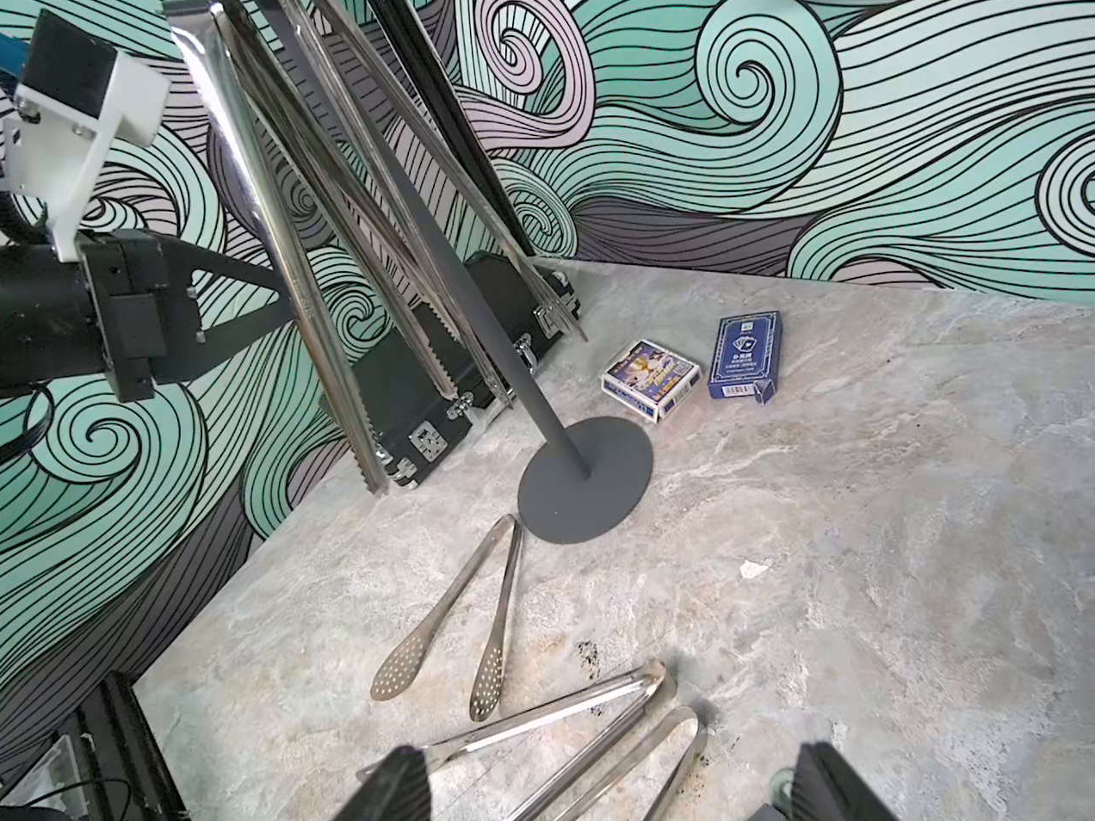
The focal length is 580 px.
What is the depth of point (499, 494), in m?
0.611
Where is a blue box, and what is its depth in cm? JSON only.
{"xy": [746, 345], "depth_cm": 57.8}
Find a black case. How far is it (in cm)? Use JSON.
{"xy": [419, 423], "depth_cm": 64.8}
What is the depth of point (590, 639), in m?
0.464
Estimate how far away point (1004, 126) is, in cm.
44.6
